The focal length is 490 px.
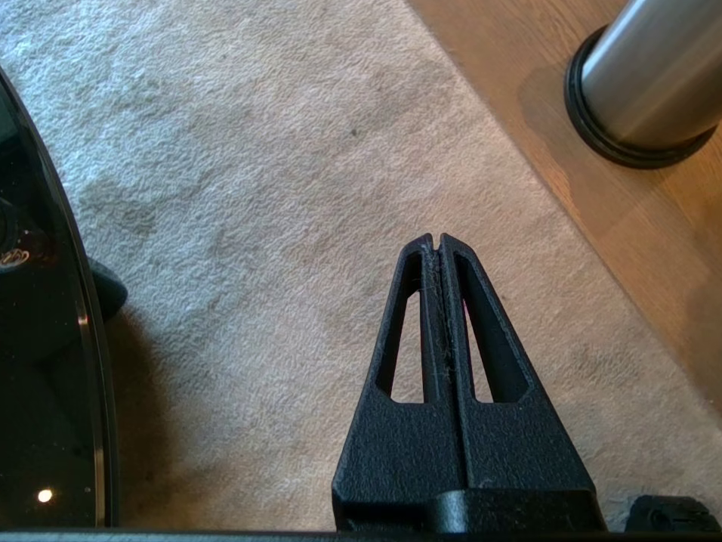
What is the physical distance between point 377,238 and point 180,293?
0.28 m

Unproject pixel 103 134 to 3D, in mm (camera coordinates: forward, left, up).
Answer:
(741, 372, 198)

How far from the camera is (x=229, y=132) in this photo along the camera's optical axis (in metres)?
0.73

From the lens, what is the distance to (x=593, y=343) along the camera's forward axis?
0.65 m

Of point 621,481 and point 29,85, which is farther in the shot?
point 29,85

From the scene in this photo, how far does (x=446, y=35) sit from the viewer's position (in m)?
0.74

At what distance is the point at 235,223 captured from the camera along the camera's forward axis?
0.70 m

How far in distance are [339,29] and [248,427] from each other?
59.0 cm

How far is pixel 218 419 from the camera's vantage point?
66.1cm

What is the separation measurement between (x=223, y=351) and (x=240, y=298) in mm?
75

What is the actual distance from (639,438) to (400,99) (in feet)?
1.89

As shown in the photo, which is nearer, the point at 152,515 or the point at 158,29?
the point at 152,515

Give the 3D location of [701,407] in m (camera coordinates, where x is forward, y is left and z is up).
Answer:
(0.627, -0.459, -0.185)

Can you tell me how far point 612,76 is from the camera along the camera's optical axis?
614 millimetres

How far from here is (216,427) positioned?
66.0 centimetres

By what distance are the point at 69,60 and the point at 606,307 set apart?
2.821 ft

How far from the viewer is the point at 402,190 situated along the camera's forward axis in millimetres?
700

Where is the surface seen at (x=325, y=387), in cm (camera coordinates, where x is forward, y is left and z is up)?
(65.9, 4.7, -15.6)

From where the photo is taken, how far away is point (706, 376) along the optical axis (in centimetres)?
63.6

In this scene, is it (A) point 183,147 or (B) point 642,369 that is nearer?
(B) point 642,369

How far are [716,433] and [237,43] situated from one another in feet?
2.87
